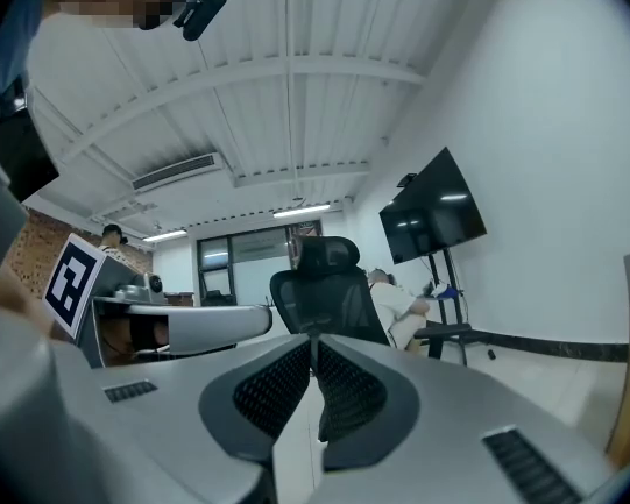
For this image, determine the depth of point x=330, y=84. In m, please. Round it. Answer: About 1.4m from the camera.
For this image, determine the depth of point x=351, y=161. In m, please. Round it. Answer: About 2.7m from the camera.
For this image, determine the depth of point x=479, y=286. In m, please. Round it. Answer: About 1.2m from the camera.
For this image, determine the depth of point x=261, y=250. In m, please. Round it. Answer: About 4.0m from the camera.
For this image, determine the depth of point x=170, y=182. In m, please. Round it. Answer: About 1.8m from the camera.
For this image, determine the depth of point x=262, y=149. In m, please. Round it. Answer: About 2.1m from the camera.
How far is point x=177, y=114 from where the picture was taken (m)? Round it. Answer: 1.2m.
